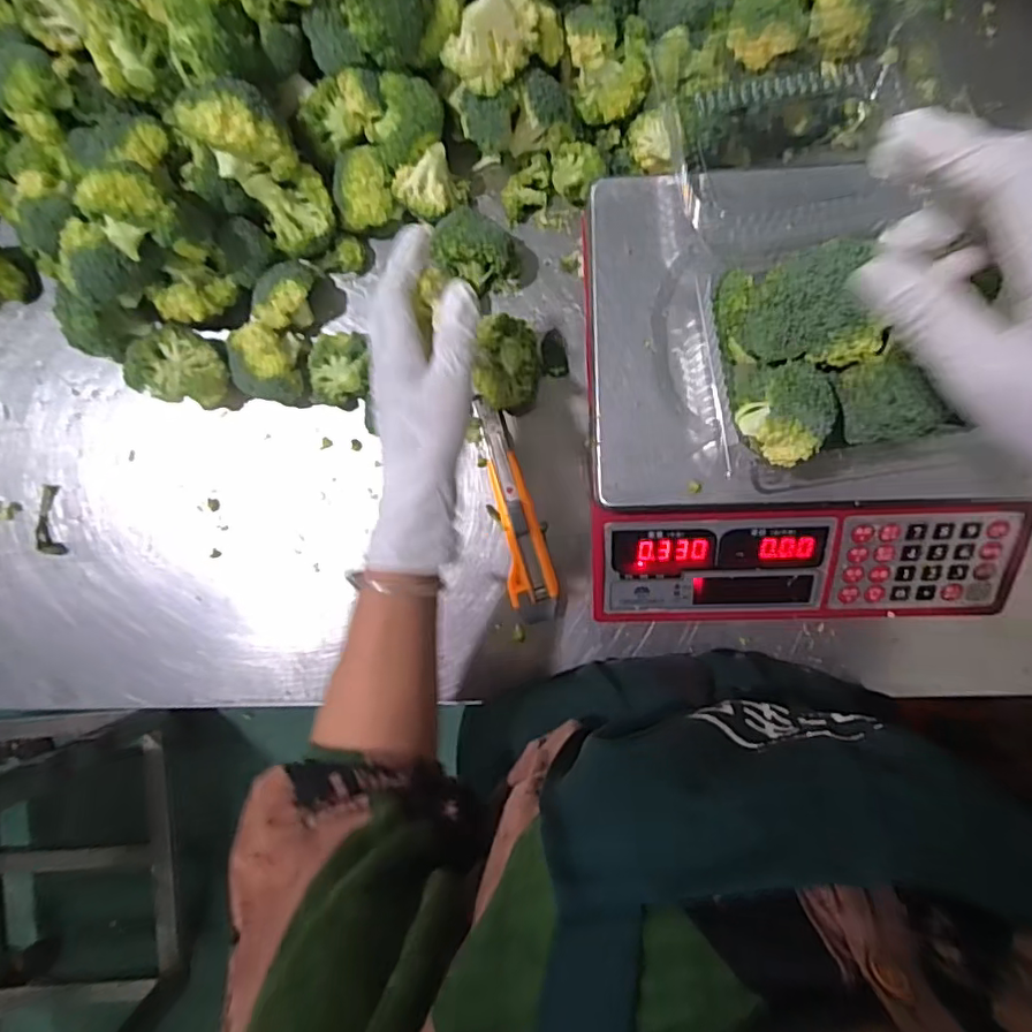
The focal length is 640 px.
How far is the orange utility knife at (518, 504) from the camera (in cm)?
52.4
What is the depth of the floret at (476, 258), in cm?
51.4
